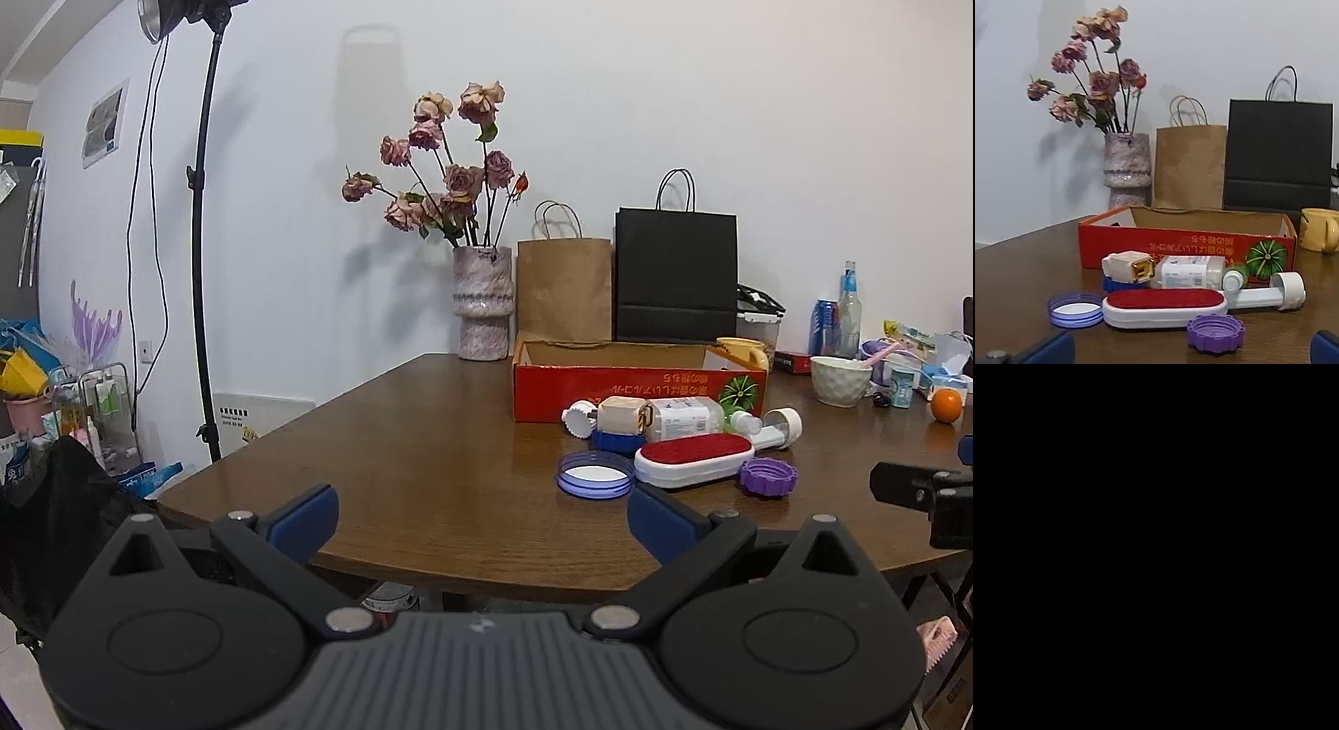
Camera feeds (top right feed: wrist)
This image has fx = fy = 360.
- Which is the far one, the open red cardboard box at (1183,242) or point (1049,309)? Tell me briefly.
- The more distant is the open red cardboard box at (1183,242).
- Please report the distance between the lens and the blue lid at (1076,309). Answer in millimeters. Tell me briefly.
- It's about 368mm away.
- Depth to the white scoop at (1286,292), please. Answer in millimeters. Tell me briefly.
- Depth: 370mm.
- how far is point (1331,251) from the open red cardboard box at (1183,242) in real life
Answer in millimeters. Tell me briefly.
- Approximately 319mm.
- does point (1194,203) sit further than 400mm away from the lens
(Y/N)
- Y
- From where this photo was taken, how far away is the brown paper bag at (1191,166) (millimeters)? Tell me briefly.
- Depth: 931mm.
